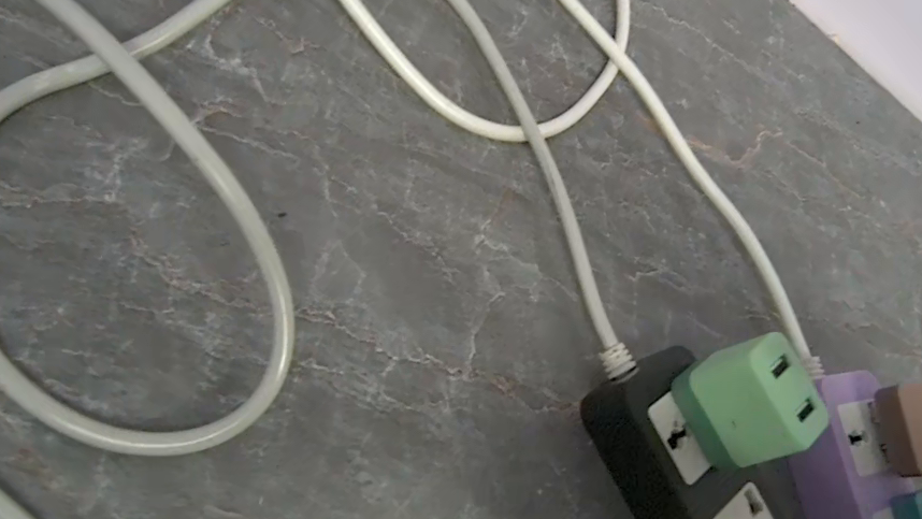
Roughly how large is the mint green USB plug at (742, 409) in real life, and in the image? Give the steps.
Actual span: about 5.0 cm
Opposite edges: (693, 434), (810, 376)
Span in pixels = sqrt((810 - 693)^2 + (434 - 376)^2) = 131 px
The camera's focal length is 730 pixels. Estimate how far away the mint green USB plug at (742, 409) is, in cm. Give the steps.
Distance from the camera = focal length * actual span / span in pixels = 730 * 5.0 / 131 = 27.9 cm
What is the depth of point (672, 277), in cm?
38.0
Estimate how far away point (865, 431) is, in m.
0.36
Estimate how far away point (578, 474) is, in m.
0.31
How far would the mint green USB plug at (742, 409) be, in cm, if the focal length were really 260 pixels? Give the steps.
Distance from the camera = focal length * actual span / span in pixels = 260 * 5.0 / 131 = 9.9 cm
